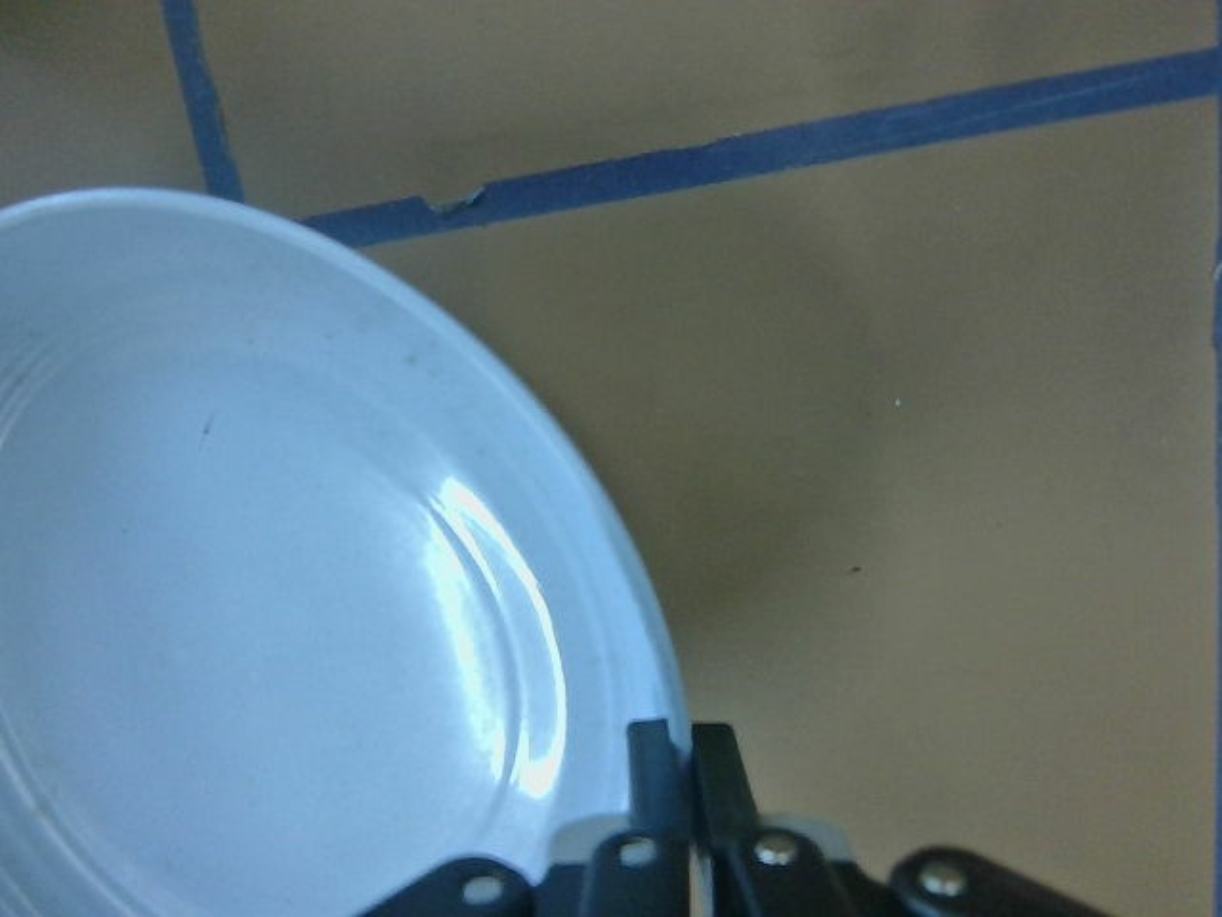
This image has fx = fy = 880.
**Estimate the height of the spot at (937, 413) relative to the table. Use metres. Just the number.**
0.000

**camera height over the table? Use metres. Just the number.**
0.225

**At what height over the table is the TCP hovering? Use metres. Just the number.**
0.087

